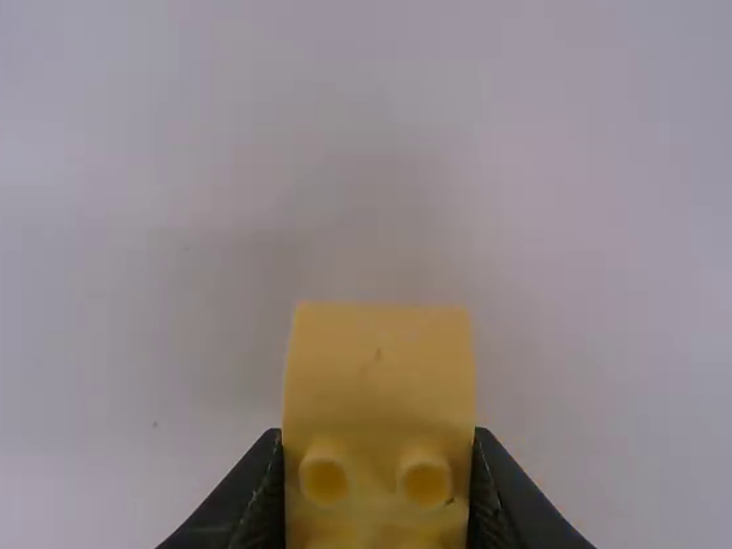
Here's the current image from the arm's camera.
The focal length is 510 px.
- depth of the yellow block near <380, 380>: 82 millimeters
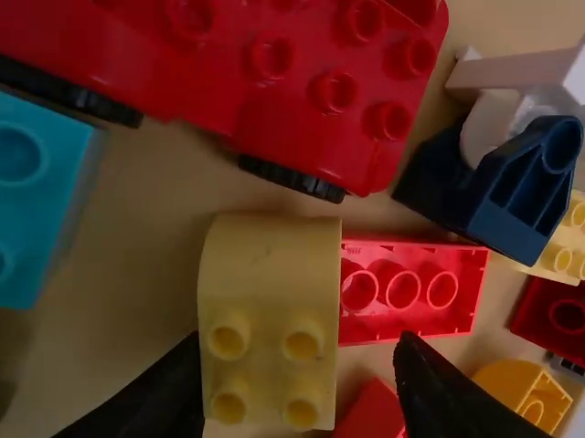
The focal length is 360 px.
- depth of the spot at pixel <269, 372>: 81 millimeters
